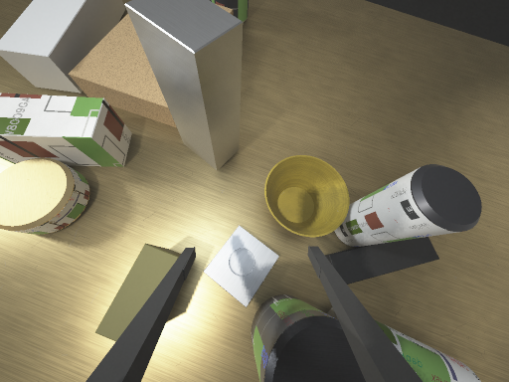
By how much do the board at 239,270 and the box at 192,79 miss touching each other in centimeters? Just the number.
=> 8
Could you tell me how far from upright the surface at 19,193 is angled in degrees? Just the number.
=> 90
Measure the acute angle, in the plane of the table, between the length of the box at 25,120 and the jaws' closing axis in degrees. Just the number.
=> 1
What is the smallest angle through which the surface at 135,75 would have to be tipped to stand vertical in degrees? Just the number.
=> 90
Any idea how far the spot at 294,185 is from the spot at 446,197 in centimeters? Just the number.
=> 16
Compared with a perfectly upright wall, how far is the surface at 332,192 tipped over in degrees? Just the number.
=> 26
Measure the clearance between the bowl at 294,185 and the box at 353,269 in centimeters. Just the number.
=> 3
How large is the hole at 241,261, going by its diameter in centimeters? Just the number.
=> 3
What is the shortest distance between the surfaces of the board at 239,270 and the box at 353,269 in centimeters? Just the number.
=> 6
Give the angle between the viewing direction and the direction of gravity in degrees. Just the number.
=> 21
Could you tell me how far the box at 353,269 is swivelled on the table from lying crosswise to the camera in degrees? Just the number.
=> 12
